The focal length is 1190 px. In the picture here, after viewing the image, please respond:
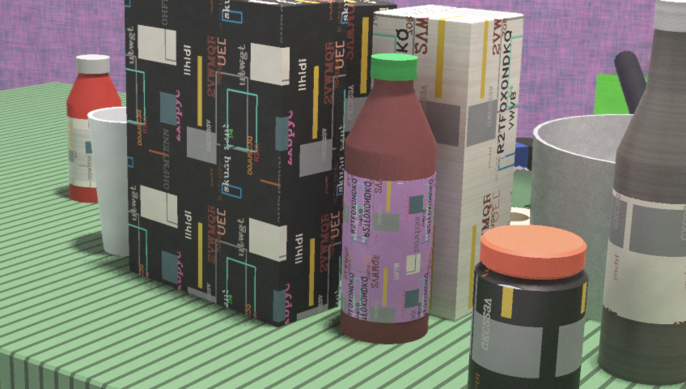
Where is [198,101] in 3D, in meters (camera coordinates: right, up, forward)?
(-0.100, 0.064, 0.819)

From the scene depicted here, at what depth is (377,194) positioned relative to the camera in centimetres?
75.5

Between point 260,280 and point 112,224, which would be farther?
point 112,224

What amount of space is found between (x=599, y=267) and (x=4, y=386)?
0.406 metres

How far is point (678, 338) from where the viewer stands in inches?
28.40

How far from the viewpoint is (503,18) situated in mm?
804

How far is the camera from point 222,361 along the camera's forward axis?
0.745m

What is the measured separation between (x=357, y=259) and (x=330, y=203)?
2.39 inches

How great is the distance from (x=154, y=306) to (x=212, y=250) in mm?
57

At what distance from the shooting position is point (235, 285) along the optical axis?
0.826 meters

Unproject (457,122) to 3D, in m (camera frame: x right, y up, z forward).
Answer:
(0.076, 0.048, 0.791)

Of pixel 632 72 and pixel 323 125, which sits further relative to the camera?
pixel 632 72

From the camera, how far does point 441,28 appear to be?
30.90 inches

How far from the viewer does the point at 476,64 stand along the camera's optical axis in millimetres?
785

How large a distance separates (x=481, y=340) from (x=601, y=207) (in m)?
0.190

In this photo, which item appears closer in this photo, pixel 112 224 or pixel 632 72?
pixel 112 224

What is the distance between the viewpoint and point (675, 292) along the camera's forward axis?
0.712 meters
